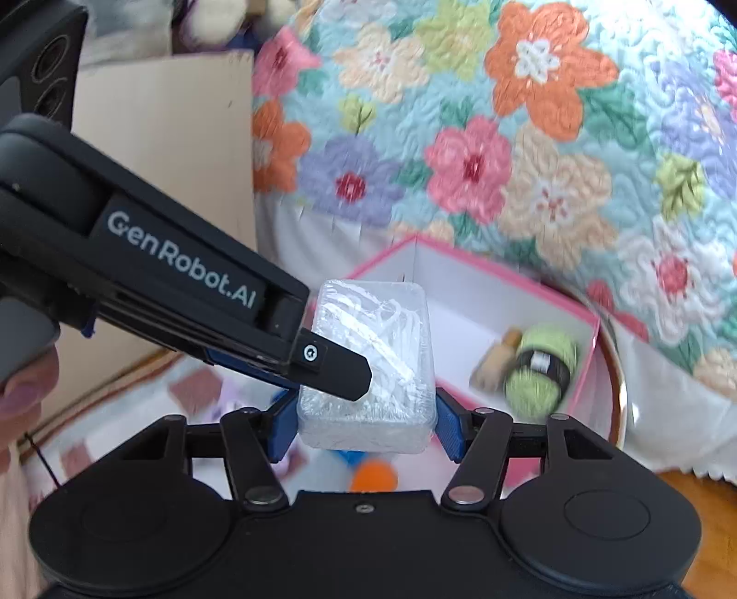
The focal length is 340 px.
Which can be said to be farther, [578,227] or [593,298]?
[593,298]

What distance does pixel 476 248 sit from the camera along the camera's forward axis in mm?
462

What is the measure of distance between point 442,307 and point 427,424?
41.4 cm

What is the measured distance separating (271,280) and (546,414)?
357 millimetres

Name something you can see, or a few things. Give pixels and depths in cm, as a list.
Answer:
- orange sponge (373,477): 28.7 cm
- pink box (505,307): 43.7 cm

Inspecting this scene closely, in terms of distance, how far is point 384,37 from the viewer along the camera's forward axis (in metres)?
0.397

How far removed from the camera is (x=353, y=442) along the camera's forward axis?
0.124 meters

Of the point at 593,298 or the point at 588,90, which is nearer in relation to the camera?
the point at 588,90

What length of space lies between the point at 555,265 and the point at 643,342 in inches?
5.85

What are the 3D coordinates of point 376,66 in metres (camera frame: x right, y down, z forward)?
(0.018, -0.378, 0.416)

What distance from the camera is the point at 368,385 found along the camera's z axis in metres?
0.114

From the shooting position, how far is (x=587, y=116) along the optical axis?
24.4 centimetres

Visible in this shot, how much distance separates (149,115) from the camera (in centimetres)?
28.1

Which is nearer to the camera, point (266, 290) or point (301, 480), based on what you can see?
point (266, 290)

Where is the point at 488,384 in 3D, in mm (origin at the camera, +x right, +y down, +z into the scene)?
(149, 79, 386)

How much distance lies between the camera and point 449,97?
412 mm

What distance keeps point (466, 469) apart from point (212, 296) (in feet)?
0.207

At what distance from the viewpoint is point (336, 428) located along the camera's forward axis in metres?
0.120
